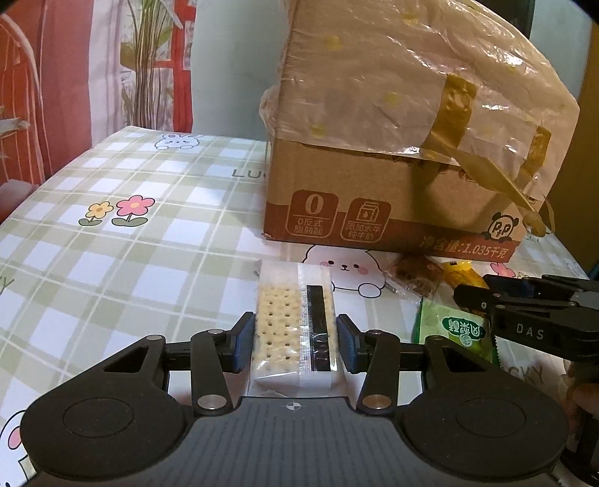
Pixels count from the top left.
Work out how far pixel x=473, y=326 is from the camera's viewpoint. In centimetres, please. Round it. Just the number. 17
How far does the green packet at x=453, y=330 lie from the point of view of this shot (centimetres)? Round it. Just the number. 17
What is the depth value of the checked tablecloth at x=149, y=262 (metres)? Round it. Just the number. 0.19
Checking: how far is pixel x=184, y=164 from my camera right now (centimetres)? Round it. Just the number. 32
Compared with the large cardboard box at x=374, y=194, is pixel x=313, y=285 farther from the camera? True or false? false
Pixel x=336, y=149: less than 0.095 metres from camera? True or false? false
